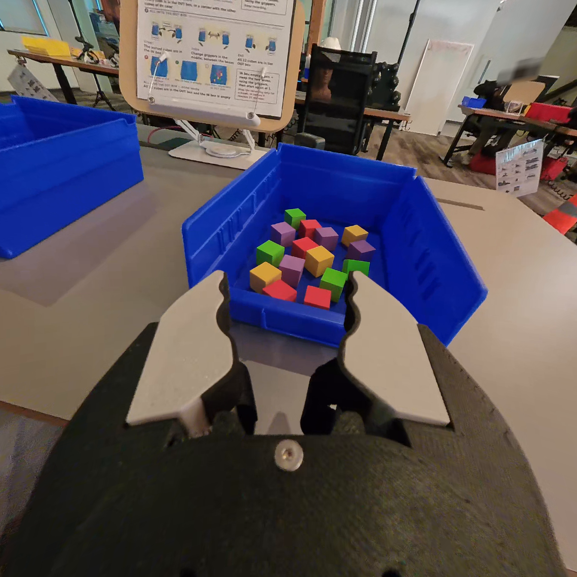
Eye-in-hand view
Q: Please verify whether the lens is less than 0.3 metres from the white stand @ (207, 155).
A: No.
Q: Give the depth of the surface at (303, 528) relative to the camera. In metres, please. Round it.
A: 0.04 metres.
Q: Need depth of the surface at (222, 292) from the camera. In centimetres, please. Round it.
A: 11 centimetres.
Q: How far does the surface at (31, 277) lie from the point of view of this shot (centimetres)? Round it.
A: 26 centimetres.
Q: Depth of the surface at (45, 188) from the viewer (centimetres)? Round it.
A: 29 centimetres.
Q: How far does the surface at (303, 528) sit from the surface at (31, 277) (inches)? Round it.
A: 14 inches.
